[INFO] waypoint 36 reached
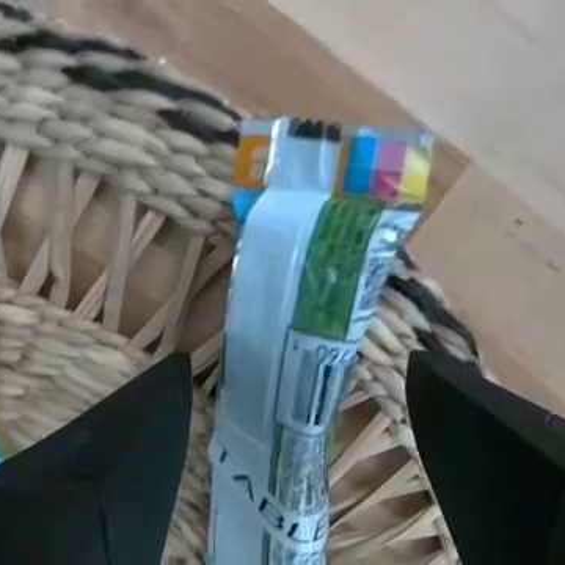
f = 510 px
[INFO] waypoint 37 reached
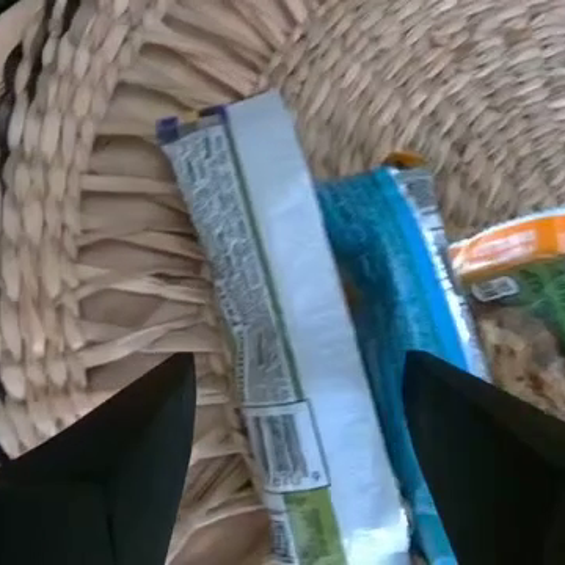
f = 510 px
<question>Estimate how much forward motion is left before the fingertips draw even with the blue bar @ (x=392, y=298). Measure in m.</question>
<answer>0.02</answer>
